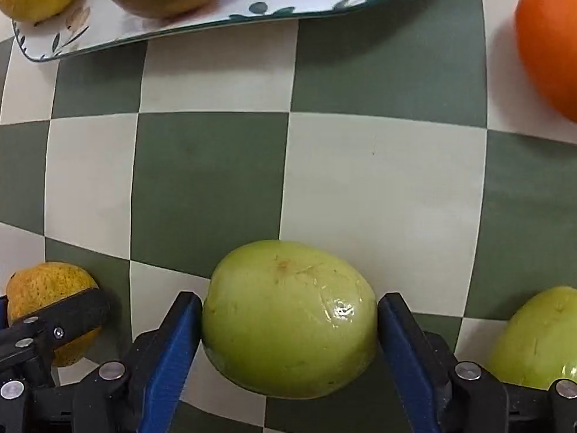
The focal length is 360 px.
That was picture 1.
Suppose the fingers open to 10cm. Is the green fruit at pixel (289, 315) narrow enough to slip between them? Yes
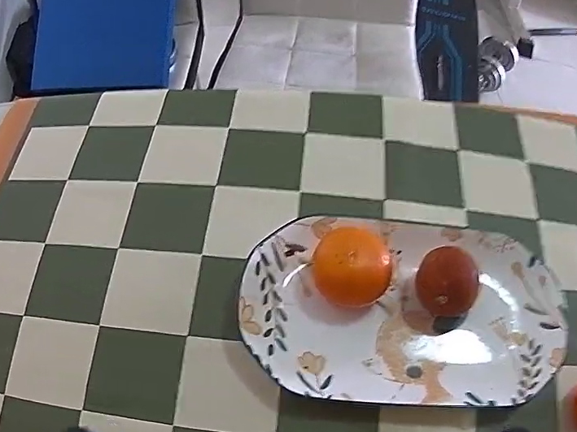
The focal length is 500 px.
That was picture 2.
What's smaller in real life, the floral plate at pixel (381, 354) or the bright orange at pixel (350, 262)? The bright orange
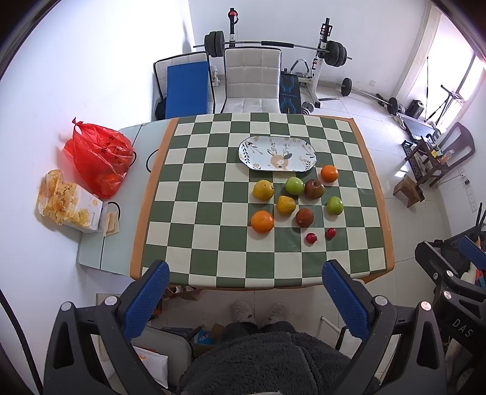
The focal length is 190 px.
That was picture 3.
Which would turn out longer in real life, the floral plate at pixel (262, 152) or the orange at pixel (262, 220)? The floral plate
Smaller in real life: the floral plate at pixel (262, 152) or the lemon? The lemon
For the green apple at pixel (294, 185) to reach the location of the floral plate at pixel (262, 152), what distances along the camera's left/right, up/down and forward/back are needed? Left by 8.6cm, then up by 12.7cm, then forward by 9.7cm
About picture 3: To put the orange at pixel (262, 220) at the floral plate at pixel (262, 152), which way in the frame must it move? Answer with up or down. Up
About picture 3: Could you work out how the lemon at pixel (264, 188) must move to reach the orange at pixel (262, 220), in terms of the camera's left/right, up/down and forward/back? Left by 0.8cm, then down by 8.8cm, then back by 2.4cm
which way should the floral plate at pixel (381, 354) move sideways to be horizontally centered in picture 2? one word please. Left
